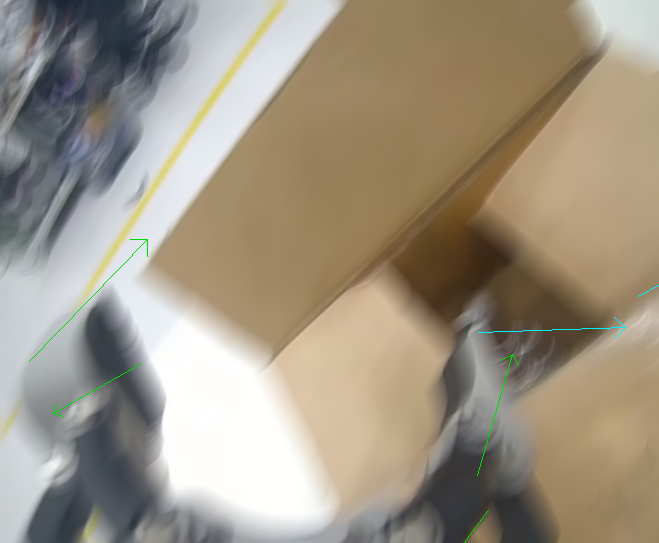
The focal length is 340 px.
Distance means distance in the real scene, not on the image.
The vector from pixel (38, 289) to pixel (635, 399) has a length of 3.8 m.
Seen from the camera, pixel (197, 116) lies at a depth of 2.1 m.
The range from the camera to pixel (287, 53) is 1.8 m.
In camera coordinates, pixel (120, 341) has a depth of 0.1 m.
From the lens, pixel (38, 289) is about 2.7 m away.
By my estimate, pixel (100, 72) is 2.7 m from the camera.
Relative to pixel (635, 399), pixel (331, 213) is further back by 0.1 m.
